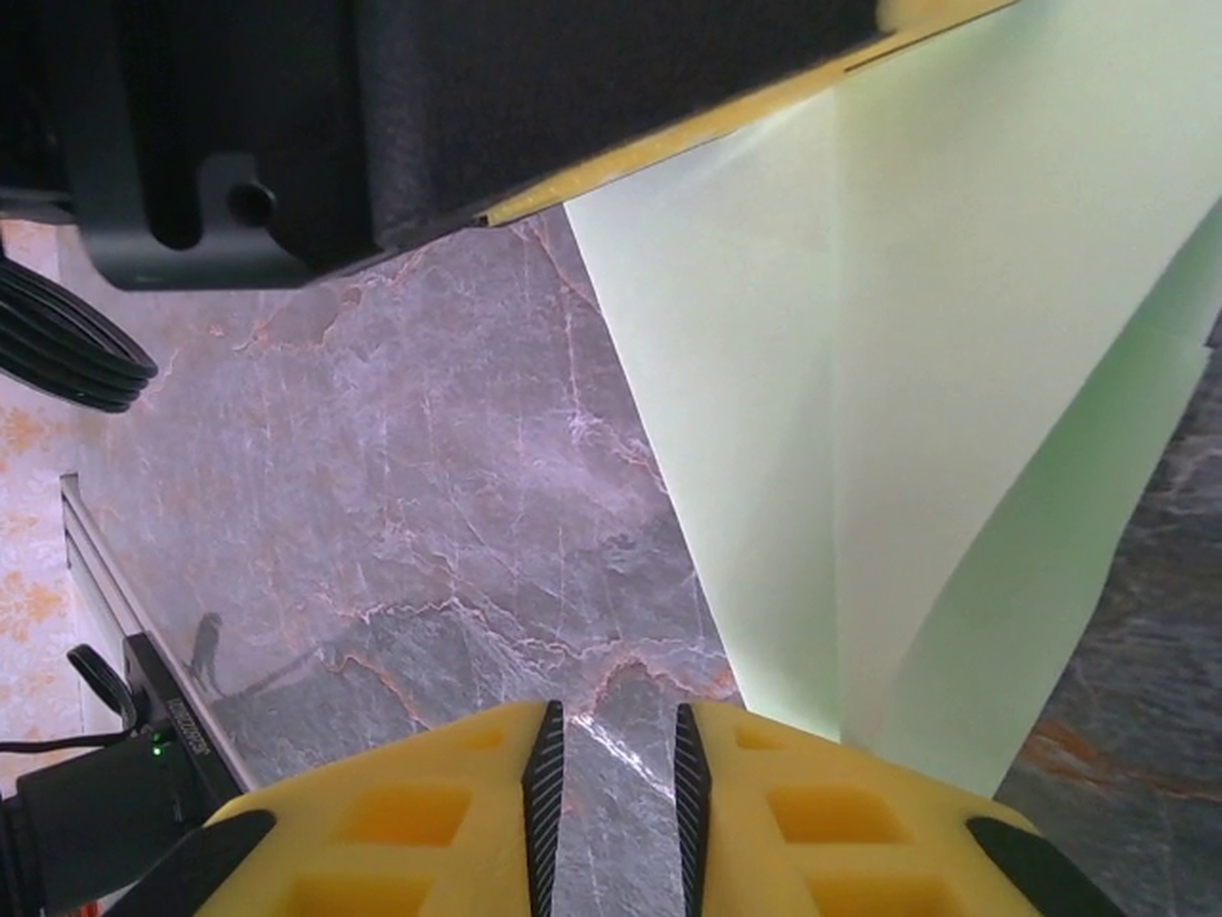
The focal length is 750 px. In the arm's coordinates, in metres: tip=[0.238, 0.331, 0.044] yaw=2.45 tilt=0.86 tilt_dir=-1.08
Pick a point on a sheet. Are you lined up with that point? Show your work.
Sheet: pixel (919, 383)
Going straight down, the gripper lands at: (754, 666)
Offset right in the image ≈ 0.023 m
Offset up in the image ≈ 0.043 m
Image right, in the arm's axes = (cos(yaw), sin(yaw)) = (cos(2.45), sin(2.45)) = (-0.770, 0.638)
Image up, in the arm's axes = (-sin(yaw), cos(yaw)) = (-0.638, -0.770)
Move = offset right * image right + offset up * image up = 0.023 * (-0.770, 0.638) + 0.043 * (-0.638, -0.770) = (-0.045, -0.018) m
Goal = tip + move = (0.238, 0.331) + (-0.045, -0.018) = (0.193, 0.313) m
Length of the move = sqrt((-0.045)^2 + (-0.018)^2) = 0.048 m
Lined up (within 0.02 m)? 0.048 >= 0.02, so no
